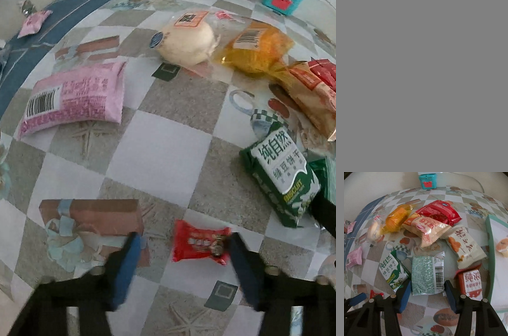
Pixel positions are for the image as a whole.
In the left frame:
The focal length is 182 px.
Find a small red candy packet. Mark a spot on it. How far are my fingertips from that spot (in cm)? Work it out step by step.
Where the fingertips would meet: at (182, 237), depth ≈ 13.1 cm
Small red candy packet: at (200, 245), depth ≈ 11.6 cm
Forward = object depth - fingertip depth = 11.6 - 13.1 = -1.5 cm
Right of the fingertips ≈ 1.2 cm
Down from the fingertips ≈ 0.2 cm
Distance = √(forward² + right² + down²) = √((-1.5)² + 1.2² + 0.2²) = 1.9 cm
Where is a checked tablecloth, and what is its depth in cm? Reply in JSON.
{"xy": [160, 140], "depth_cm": 13.5}
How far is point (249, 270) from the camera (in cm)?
7.8
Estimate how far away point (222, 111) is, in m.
0.143
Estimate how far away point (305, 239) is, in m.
0.134
